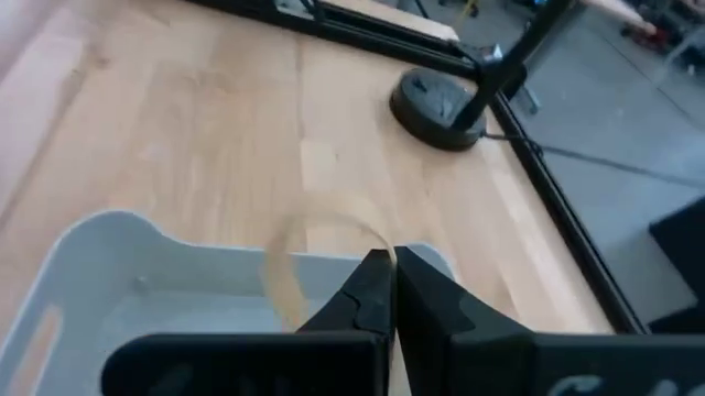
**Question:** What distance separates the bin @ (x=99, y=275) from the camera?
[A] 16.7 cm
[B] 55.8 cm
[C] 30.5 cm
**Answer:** [A] 16.7 cm

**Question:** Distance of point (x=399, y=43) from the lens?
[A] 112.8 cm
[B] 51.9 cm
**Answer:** [B] 51.9 cm

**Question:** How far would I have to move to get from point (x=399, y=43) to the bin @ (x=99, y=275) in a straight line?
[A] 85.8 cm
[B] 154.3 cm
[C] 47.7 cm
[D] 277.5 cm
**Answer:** [C] 47.7 cm

